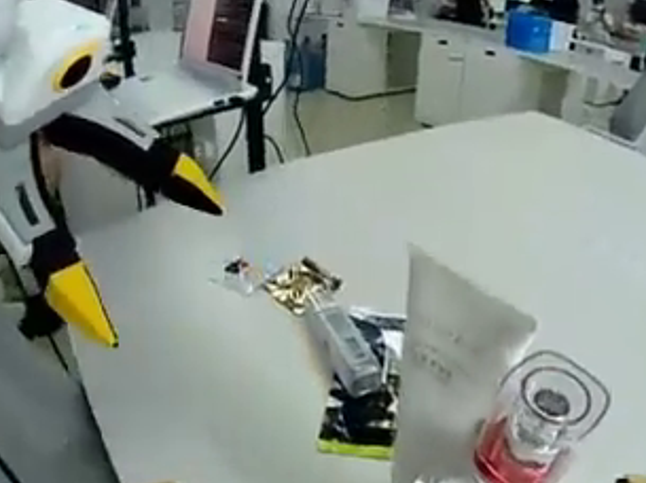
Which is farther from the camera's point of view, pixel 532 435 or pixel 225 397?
pixel 225 397

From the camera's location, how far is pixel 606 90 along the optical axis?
2.487 m

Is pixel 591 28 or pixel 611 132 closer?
pixel 611 132

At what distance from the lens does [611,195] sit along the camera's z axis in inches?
25.95

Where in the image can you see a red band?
[517,471]

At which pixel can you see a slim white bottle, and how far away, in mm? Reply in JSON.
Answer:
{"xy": [346, 348], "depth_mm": 342}

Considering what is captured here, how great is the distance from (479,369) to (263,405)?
0.219m

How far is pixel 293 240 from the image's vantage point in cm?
53.8

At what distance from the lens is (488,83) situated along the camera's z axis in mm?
2622

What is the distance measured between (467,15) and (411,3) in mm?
699

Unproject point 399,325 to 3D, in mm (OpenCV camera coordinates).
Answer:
(70, 77, 404)

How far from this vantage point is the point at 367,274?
1.566ft

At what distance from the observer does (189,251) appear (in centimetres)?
52.5

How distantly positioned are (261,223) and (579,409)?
0.483 meters

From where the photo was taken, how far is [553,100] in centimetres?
268.7

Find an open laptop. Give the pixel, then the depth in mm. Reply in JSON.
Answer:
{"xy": [206, 24], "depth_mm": 730}

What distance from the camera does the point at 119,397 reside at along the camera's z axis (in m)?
0.342

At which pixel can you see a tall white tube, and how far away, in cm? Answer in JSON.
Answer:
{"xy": [454, 352], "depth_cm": 17.0}

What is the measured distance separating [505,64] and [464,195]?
2.294 m

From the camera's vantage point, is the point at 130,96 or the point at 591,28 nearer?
the point at 130,96

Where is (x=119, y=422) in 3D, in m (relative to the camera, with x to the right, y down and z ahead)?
(-0.173, 0.141, 0.318)
